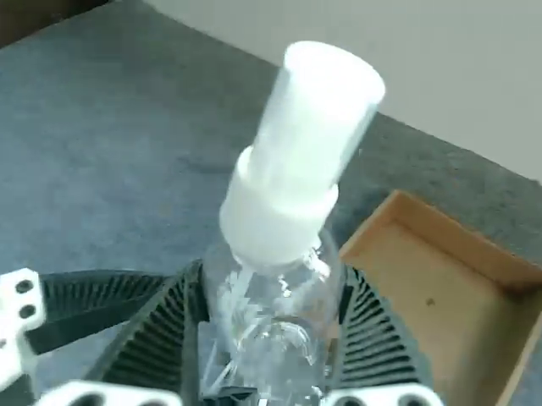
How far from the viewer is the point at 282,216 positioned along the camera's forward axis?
85 millimetres

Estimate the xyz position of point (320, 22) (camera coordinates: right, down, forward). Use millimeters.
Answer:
(47, -217, 459)

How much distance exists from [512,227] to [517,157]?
86 mm

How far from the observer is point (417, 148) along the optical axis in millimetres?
450

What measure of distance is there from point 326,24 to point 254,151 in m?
0.428

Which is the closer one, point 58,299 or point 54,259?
point 58,299

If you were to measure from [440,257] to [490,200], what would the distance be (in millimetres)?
100

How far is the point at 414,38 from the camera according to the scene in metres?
0.404

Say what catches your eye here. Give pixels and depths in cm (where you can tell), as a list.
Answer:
- cardboard box (439, 283): 34.5 cm
- clear bottle (271, 338)

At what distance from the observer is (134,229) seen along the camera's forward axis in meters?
0.376

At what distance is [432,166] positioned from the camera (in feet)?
1.423

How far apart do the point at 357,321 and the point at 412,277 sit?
0.892 ft

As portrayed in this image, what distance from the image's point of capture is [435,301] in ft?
1.101

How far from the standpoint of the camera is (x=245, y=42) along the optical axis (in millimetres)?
557

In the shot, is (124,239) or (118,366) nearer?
(118,366)

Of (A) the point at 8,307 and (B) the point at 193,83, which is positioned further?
(B) the point at 193,83

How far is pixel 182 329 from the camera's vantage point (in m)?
0.096

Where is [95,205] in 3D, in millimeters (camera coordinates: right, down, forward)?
(-191, 2, 393)
